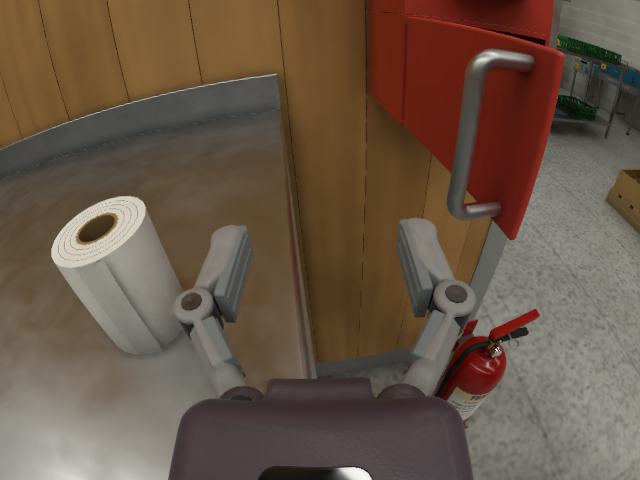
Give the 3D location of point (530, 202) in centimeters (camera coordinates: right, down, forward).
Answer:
(133.3, -23.7, 180.3)

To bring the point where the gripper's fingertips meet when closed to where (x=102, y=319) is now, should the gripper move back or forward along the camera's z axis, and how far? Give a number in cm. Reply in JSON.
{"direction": "forward", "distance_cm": 3.1}

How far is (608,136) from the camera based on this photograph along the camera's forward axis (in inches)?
110.83

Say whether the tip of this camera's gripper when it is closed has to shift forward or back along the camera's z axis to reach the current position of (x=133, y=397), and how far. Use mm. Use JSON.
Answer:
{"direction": "forward", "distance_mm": 31}

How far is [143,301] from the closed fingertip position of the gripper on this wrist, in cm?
10.5

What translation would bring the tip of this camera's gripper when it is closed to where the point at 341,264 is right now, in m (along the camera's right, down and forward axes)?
(0.047, 0.052, 0.620)

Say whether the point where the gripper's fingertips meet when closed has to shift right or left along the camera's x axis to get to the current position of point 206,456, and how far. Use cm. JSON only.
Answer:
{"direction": "left", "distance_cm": 2.1}

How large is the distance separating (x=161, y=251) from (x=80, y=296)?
53 mm

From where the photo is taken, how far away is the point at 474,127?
6.79 inches

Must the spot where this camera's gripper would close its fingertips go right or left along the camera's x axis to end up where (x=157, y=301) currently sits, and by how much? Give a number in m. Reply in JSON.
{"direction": "left", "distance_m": 0.090}

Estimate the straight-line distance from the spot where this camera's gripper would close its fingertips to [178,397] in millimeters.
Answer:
117

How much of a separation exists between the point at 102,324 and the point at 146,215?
6.9 cm

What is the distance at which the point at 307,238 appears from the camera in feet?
2.227

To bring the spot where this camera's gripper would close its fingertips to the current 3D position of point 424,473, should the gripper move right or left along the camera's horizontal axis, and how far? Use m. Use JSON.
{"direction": "right", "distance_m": 0.016}

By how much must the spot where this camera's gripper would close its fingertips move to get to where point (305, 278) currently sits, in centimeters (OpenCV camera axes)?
(-3.4, 8.5, 63.4)

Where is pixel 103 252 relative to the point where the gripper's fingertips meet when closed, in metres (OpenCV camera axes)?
(-0.102, 0.003, 0.012)

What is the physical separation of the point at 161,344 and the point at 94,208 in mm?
90

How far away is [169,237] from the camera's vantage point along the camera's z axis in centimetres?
26.0

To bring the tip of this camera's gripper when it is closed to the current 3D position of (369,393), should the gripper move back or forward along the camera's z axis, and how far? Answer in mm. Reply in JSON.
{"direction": "back", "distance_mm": 60}

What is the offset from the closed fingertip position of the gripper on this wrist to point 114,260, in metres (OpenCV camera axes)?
(-0.097, 0.007, 0.014)
